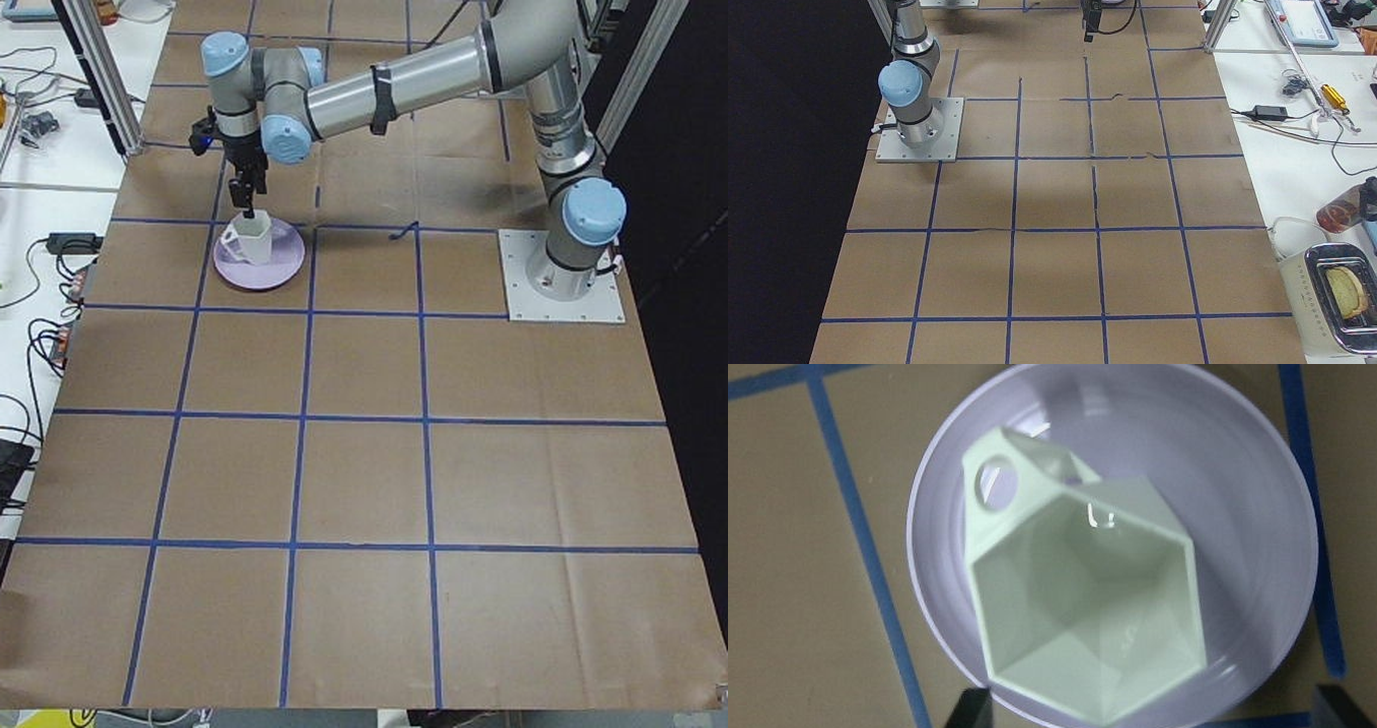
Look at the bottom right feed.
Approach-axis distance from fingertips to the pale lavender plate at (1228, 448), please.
110 millimeters.

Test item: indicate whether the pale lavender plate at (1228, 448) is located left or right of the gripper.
Right.

